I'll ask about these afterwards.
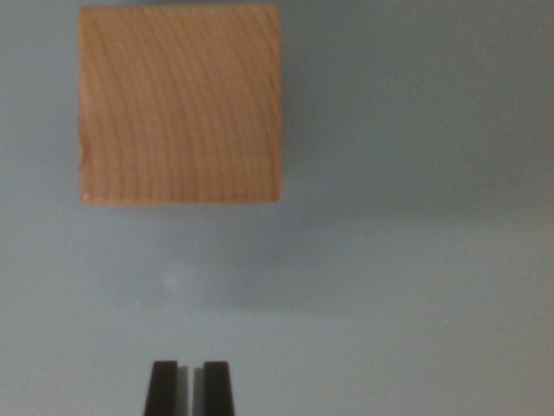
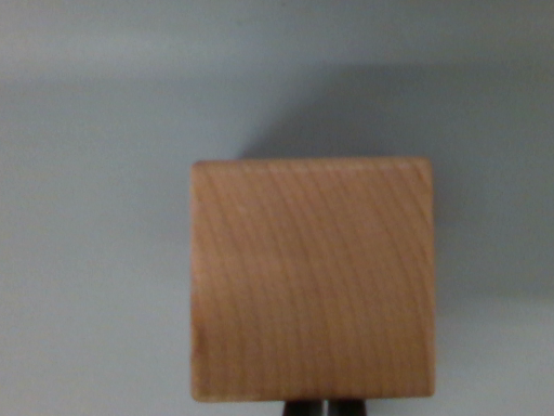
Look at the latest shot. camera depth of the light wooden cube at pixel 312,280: 11.7cm
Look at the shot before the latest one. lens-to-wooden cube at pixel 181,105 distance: 15.2cm
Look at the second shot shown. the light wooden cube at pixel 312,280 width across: 4.3cm
